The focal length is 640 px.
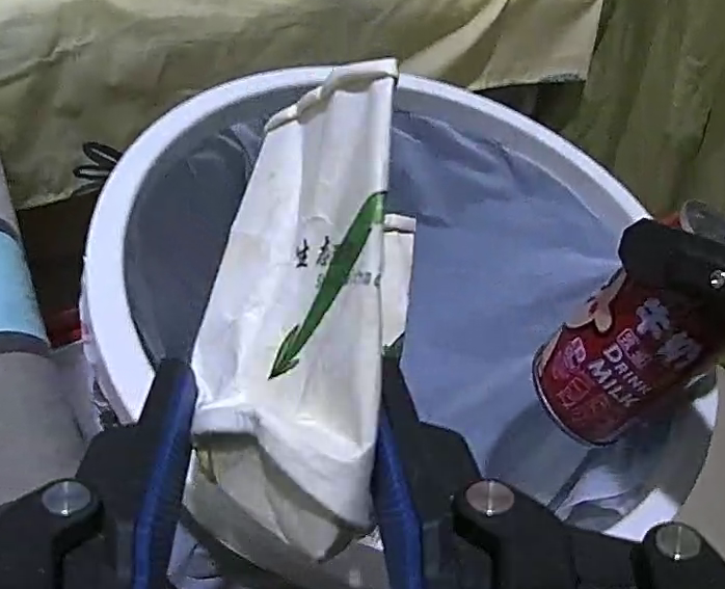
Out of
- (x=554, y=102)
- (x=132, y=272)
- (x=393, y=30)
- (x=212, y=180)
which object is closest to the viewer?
(x=132, y=272)

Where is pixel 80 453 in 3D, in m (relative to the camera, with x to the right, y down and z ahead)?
(-0.074, 0.045, 0.157)

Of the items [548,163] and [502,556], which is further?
[548,163]

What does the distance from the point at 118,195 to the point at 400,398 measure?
139 mm

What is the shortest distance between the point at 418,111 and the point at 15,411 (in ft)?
0.750

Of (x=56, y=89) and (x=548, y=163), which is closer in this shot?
(x=548, y=163)

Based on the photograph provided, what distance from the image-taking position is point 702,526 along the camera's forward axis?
0.786m

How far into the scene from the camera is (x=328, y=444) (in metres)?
0.104

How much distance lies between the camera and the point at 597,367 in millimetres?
209

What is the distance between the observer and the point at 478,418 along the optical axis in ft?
1.051

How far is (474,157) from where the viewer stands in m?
0.313

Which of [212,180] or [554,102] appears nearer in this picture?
[212,180]

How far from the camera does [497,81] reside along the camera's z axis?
78.8 cm

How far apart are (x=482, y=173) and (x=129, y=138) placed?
1.164ft

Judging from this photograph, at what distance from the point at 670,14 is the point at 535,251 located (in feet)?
2.253

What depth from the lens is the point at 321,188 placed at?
0.409 ft

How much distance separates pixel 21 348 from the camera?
165mm

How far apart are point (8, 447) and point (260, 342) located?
0.082 metres

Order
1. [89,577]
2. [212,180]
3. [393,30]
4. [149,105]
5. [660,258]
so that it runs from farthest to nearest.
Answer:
1. [393,30]
2. [149,105]
3. [212,180]
4. [660,258]
5. [89,577]

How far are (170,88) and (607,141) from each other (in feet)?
2.168

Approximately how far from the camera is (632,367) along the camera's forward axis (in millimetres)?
199

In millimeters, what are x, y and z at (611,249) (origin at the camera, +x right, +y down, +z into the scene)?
(117, -18, 285)

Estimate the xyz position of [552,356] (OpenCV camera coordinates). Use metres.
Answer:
(0.070, 0.024, 0.229)
